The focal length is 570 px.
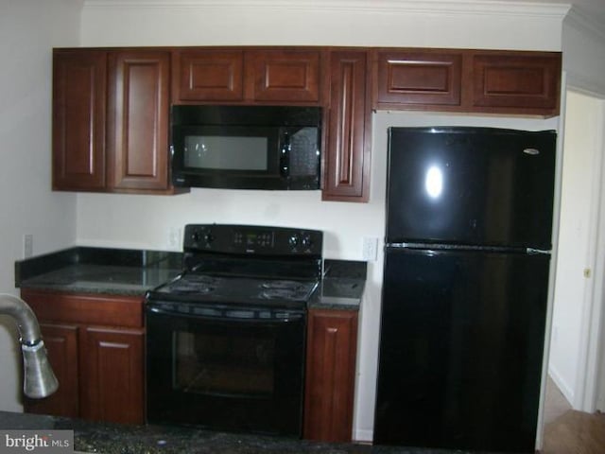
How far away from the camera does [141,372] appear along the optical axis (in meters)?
2.76

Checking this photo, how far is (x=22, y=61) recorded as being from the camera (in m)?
2.76

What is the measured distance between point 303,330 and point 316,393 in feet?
1.03

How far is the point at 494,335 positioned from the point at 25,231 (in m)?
2.37

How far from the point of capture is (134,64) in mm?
2947

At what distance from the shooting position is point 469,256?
2.63 metres

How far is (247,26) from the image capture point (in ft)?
10.1

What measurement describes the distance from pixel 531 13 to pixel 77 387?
2967 mm

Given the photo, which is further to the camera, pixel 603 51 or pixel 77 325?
pixel 603 51

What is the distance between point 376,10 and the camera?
117 inches

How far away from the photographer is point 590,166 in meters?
3.64

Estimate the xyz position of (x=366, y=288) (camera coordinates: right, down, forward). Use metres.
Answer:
(0.35, 0.34, 3.16)

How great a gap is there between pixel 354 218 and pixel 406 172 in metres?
0.60

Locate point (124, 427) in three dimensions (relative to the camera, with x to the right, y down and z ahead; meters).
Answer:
(-0.36, 0.40, 1.14)

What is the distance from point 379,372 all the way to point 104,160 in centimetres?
179

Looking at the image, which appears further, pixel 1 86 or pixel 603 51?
pixel 603 51

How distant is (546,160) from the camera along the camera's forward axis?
8.47 ft

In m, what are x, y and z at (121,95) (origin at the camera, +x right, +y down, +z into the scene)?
(-0.94, -0.69, 2.97)

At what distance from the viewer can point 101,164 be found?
3.02m

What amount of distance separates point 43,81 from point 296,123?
4.40 ft
